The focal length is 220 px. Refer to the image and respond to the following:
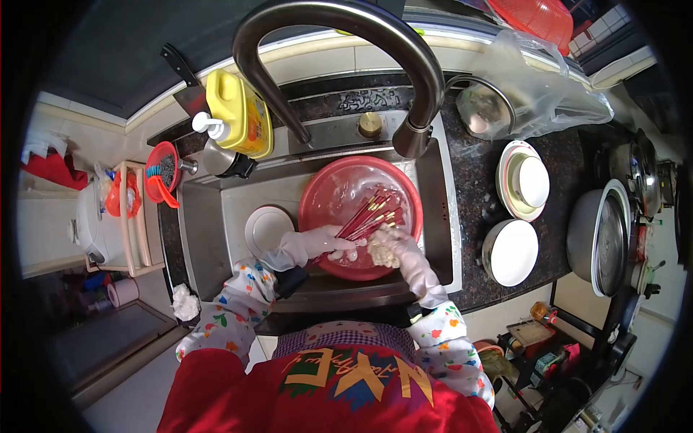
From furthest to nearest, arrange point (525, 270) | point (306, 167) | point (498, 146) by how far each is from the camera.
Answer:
point (306, 167) → point (498, 146) → point (525, 270)

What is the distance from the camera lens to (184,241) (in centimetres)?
49.7

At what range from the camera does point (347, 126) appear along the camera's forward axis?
464mm

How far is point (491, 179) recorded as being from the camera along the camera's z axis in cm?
47.2

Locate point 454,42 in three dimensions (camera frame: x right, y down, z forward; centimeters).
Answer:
(19.4, -34.1, 30.4)

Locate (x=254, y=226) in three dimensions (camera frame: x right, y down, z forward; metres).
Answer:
(-0.333, 0.035, 0.676)

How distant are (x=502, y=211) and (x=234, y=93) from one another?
635 millimetres

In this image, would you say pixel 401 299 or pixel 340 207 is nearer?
pixel 401 299

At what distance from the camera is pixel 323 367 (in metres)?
0.208

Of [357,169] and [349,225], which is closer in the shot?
[349,225]

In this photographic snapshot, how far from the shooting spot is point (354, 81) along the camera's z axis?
1.457 ft

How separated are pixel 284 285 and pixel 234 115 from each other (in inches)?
12.65

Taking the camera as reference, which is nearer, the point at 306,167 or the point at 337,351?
the point at 337,351

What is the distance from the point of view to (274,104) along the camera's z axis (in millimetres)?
273

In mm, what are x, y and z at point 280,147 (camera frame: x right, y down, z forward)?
(-176, -158, 479)

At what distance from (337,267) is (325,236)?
0.394 feet

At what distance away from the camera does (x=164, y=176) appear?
0.430 meters

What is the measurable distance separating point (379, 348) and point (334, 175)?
44.6 centimetres

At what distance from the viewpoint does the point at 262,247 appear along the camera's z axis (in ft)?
2.218

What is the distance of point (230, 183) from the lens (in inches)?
26.67

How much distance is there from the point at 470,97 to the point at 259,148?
0.449 meters

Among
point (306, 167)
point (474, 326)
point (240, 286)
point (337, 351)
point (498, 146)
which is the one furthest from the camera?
point (474, 326)

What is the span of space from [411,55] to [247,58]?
16.2 centimetres
